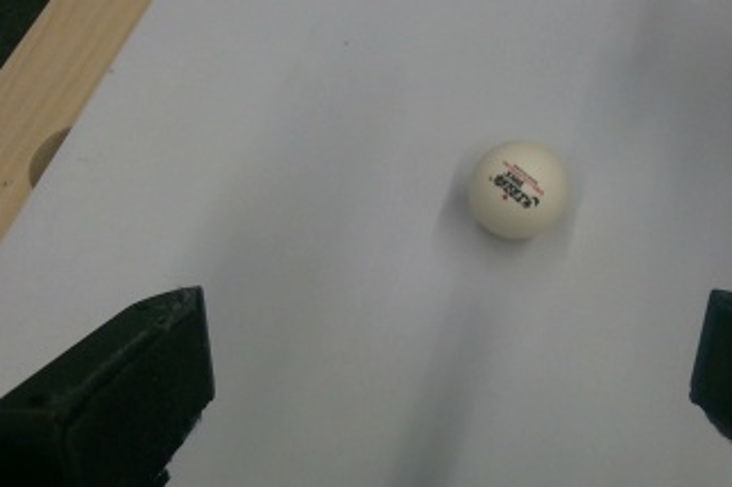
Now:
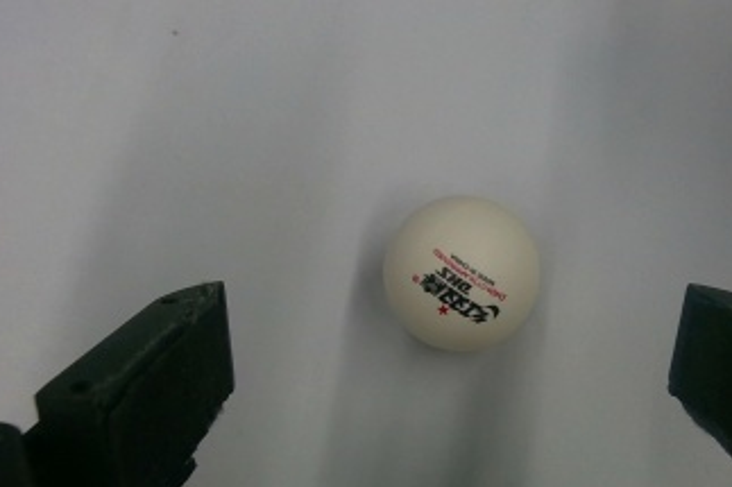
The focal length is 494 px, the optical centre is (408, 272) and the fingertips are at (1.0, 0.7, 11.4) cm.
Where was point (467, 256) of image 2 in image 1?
[523, 166]
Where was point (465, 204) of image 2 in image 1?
[525, 143]
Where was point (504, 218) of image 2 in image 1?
[548, 155]
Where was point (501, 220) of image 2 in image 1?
[547, 155]
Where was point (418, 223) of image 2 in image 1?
[494, 150]
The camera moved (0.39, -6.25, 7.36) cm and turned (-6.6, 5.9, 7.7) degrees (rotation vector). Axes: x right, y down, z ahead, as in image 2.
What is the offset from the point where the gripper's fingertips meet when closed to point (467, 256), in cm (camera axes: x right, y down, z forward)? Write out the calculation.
Match in image 1: (523, 166)
Lens distortion: small
Without the rotation = (523, 166) rotated by (6.6, -5.9, -7.7) degrees = (454, 96)
Parallax in y = 96 − 256 = -160 px
Pixels from centre = 96 − 272 = -176 px
Depth = (focal length × move down − pixels from centre × move ahead) / parallax = (494 × (-6.25) − (-176) × 7.36) / (-160) = (-3087.5 − (-1295.36)) / (-160) = -1792.14 / (-160) = 11.2 cm
Right of the camera = (x − centre x) × depth / focal length = (467 − 408) × 11.2 / 494 = 1.3 cm
Down from the camera = (y − centre y) × depth / focal length = (256 − 272) × 11.2 / 494 = -0.4 cm
From the fingertips = (right, down, depth) − fingertips = (1.3, -0.4, 11.2) − (1.0, 0.7, 11.4) = (0.3, -1.1, -0.2) cm
Between the fingers? maybe
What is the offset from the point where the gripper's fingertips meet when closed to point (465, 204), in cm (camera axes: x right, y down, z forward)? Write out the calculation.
Match in image 1: (525, 143)
Lens distortion: small
Without the rotation = (525, 143) rotated by (6.6, -5.9, -7.7) degrees = (454, 71)
Parallax in y = 71 − 204 = -133 px
Pixels from centre = 71 − 272 = -201 px
Depth = (focal length × move down − pixels from centre × move ahead) / parallax = (494 × (-6.25) − (-201) × 7.36) / (-133) = (-3087.5 − (-1479.36)) / (-133) = -1608.14 / (-133) = 12.1 cm
Right of the camera = (x − centre x) × depth / focal length = (465 − 408) × 12.1 / 494 = 1.4 cm
Down from the camera = (y − centre y) × depth / focal length = (204 − 272) × 12.1 / 494 = -1.7 cm
From the fingertips = (right, down, depth) − fingertips = (1.4, -1.7, 12.1) − (1.0, 0.7, 11.4) = (0.4, -2.4, 0.7) cm
Between the fingers? no
